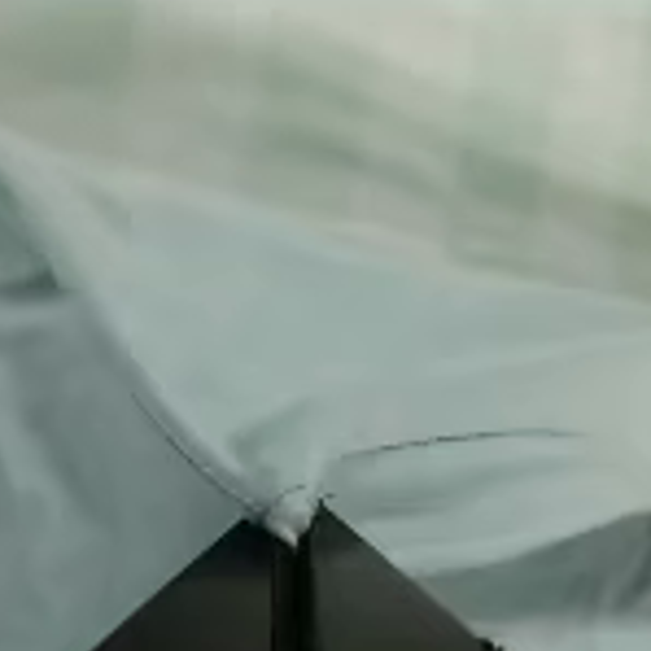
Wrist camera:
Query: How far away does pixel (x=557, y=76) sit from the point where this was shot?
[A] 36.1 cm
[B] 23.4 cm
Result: A
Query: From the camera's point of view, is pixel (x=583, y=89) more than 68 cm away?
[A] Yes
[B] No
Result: B
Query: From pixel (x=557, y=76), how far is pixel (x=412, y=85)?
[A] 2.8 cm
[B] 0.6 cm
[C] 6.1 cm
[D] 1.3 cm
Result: C
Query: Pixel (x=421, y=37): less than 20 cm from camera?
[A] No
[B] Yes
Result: A
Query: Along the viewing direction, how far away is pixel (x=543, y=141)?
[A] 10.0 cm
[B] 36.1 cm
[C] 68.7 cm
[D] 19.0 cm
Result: B
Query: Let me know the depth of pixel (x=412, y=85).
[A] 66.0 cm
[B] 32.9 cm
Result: B
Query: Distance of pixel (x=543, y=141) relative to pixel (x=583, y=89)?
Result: 2.5 cm
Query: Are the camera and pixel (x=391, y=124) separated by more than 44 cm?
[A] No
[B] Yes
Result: A
